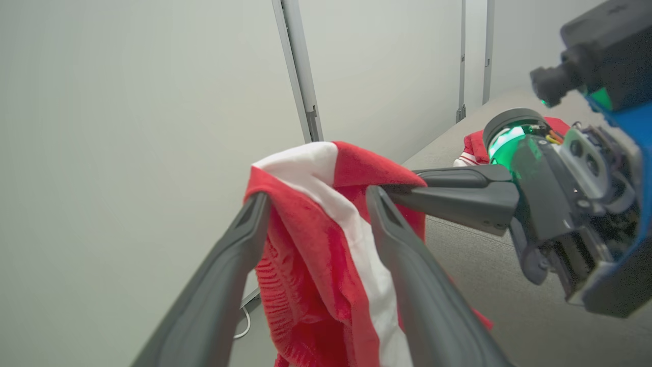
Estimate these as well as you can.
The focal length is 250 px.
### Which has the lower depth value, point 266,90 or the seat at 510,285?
seat at 510,285

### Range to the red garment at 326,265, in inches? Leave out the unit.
4.7

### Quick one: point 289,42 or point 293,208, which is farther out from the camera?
point 289,42

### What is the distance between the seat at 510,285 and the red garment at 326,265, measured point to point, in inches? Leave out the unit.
14.6

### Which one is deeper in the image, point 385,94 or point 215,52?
point 385,94

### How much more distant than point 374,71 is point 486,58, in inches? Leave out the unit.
16.6

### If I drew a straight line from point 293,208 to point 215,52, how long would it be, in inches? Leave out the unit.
21.3

